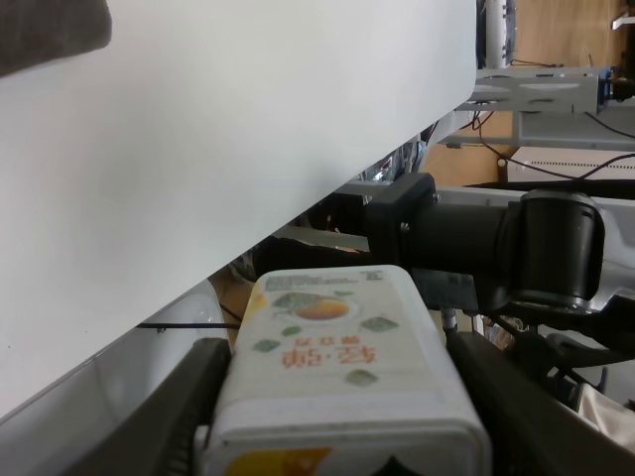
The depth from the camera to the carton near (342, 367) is 4 inches.
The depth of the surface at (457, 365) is 4 inches.
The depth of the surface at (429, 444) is 3 inches.
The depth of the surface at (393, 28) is 25 inches.
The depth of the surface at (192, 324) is 23 inches.
